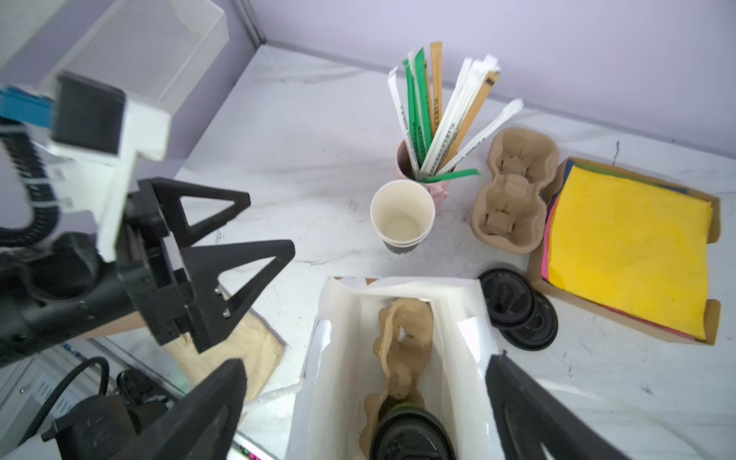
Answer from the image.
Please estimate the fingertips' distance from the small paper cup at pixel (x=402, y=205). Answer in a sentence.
The straight-line distance between the gripper tips and the small paper cup at pixel (x=402, y=205) is 13.1 inches.
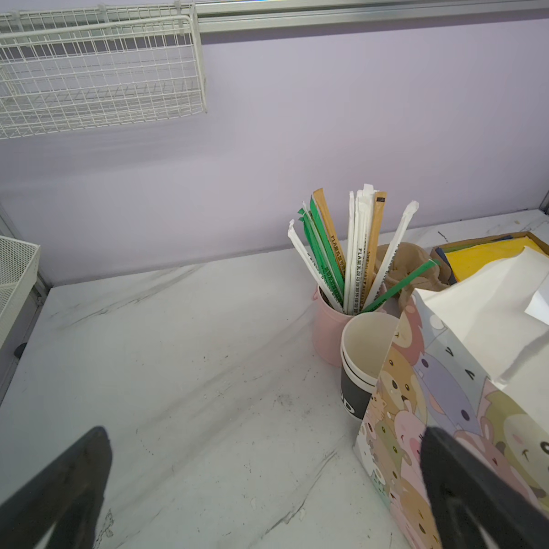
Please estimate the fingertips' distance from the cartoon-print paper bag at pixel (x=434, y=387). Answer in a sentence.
The straight-line distance between the gripper tips and the cartoon-print paper bag at pixel (x=434, y=387) is 6.1 inches.
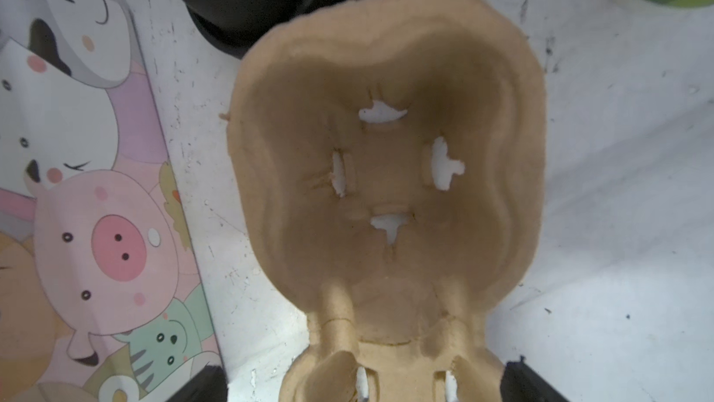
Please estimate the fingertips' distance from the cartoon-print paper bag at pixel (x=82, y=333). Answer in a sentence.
The straight-line distance between the gripper tips and the cartoon-print paper bag at pixel (x=82, y=333) is 4.5 inches.
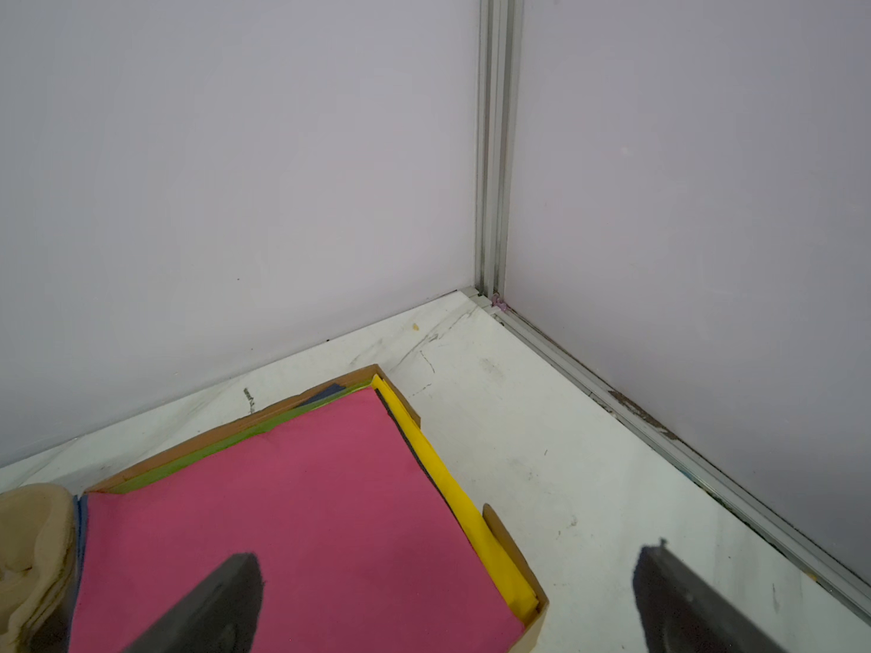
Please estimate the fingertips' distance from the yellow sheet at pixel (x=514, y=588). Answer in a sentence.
The straight-line distance between the gripper tips and the yellow sheet at pixel (x=514, y=588) is 5.7 inches.
